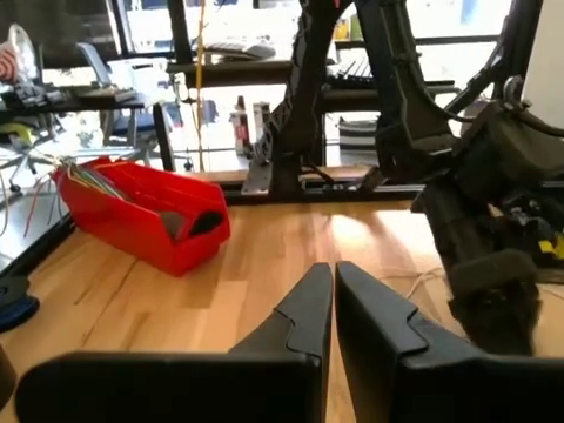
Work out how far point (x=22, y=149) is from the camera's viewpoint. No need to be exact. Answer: 10 ft
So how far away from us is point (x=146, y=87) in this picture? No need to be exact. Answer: 8 ft
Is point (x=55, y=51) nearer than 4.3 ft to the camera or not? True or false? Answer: False
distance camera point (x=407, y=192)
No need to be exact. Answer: 2 ft
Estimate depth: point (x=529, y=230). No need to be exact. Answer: 1 ft
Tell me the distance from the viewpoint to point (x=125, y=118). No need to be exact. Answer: 10 ft
